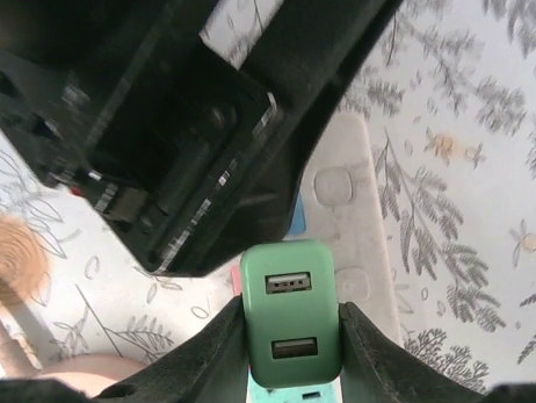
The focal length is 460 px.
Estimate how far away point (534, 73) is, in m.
0.22
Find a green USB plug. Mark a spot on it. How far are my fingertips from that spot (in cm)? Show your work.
Where the fingertips would meet: at (295, 310), depth ≈ 14.9 cm
Green USB plug: at (289, 293), depth ≈ 12.3 cm
Ahead = object depth - fingertip depth = 12.3 - 14.9 = -2.6 cm
Right of the fingertips ≈ -0.1 cm
Down from the fingertips ≈ -0.8 cm
Total distance = √(ahead² + right² + down²) = √((-2.6)² + (-0.1)² + (-0.8)²) = 2.7 cm
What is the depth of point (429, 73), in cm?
22.1
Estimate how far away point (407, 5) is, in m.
0.22
